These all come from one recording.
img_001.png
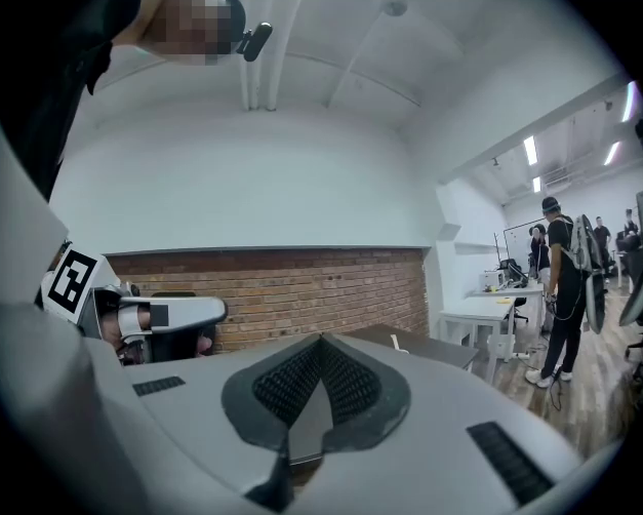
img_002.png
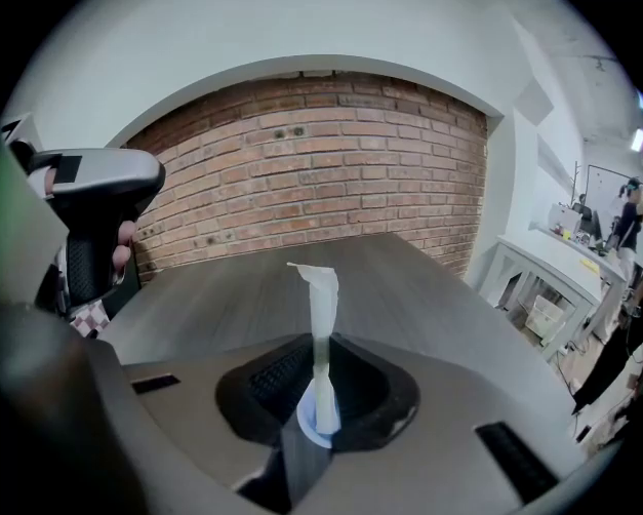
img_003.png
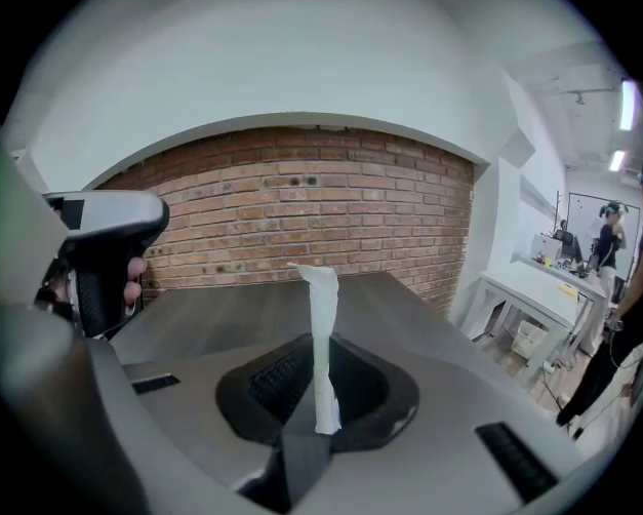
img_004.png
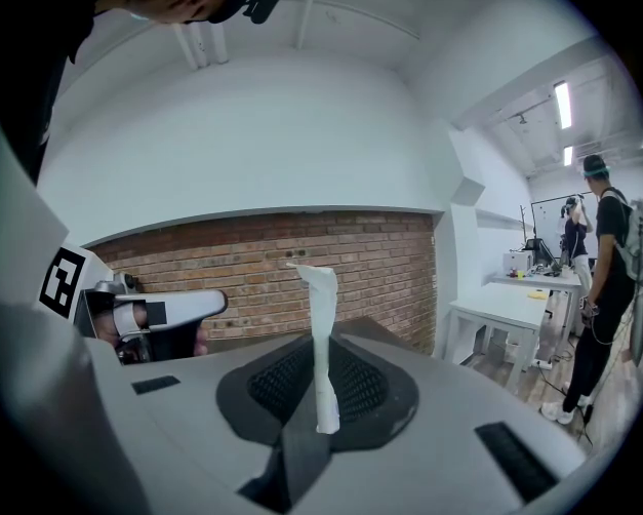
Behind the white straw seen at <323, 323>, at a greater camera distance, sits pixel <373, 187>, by 27.8 in.
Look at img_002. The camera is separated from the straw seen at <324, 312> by 4.2 in.
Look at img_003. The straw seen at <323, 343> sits 4.0 in from the camera.
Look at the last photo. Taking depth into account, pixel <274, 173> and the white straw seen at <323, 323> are 30.6 in apart.
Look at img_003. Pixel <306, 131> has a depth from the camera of 20.9 in.
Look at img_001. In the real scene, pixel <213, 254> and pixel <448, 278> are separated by 84.1 in, point to point.
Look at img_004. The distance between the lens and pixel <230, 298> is 29.7 in.
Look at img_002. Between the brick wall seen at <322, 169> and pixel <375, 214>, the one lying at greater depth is pixel <375, 214>.
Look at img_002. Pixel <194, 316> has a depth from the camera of 12.6 in.
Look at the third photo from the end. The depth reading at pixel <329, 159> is 20.5 in.
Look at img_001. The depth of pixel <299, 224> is 39.6 in.
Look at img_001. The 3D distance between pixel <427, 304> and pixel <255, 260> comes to 67.9 in.
